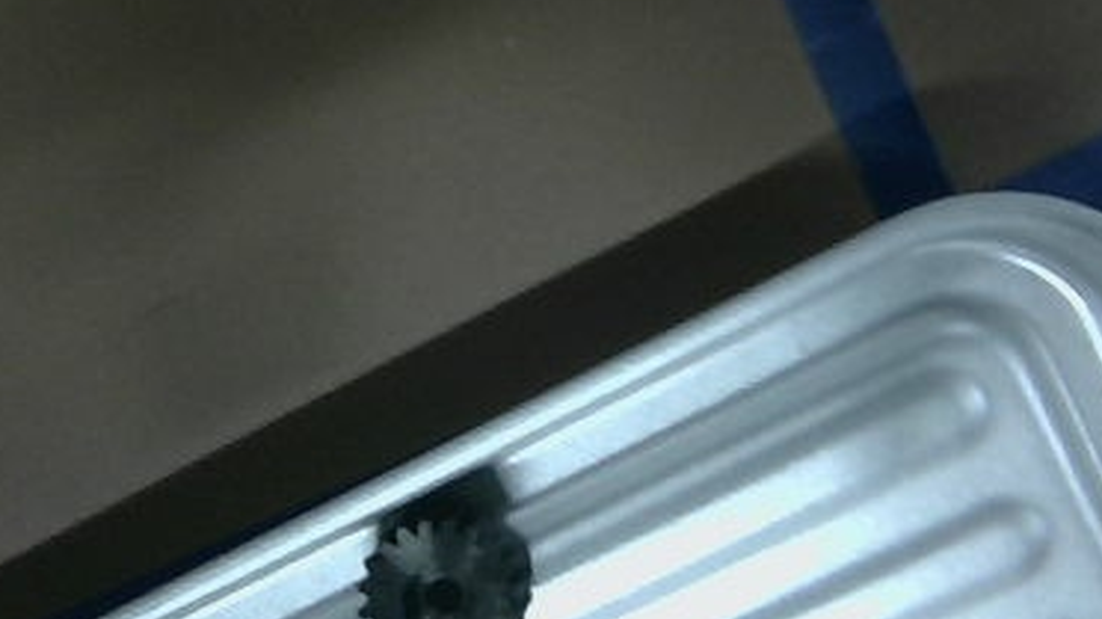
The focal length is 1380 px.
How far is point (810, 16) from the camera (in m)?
0.173
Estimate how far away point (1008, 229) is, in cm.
16.9
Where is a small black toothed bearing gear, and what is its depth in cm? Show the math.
Position in the image: (445, 587)
Endpoints: (365, 601), (528, 601)
Apparent span = 528 − 365 = 163 px
Actual span ≈ 2.1 cm
Distance = focal length × actual span ÷ apparent span = 1380 × 2.1 ÷ 163 = 17.8 cm
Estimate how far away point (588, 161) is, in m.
0.178
